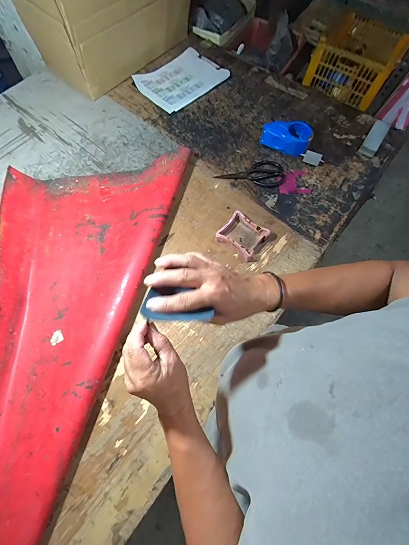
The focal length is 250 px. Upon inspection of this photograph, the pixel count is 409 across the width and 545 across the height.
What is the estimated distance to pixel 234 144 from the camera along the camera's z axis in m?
0.84

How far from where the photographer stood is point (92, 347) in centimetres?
55.4

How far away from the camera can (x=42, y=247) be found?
2.261 feet

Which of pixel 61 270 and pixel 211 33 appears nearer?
pixel 61 270

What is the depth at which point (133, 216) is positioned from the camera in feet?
2.30

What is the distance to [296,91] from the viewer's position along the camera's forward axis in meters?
0.92

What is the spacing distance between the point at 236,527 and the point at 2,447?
488mm

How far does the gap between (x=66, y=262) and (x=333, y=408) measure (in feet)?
2.26

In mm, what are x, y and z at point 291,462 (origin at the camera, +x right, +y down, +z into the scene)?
(71, 157, 206)

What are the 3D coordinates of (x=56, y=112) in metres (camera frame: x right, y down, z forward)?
(-0.513, -0.556, 0.867)

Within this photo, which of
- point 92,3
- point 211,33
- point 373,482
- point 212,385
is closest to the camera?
point 373,482

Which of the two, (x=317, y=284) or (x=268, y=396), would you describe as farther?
(x=317, y=284)

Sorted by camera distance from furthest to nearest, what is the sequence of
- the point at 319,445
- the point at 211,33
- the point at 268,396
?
1. the point at 211,33
2. the point at 268,396
3. the point at 319,445

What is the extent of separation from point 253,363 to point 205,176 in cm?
62.4

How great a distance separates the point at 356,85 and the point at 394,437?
1.17 metres

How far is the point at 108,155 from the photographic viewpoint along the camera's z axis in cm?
81.2

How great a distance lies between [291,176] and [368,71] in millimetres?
437

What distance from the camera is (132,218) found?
2.303 feet

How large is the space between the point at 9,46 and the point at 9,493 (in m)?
1.47

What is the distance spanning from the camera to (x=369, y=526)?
151 mm

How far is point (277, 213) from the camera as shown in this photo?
75.3 centimetres

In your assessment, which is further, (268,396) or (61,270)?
(61,270)

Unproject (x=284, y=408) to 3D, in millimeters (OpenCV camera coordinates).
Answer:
(84, 143, 262)
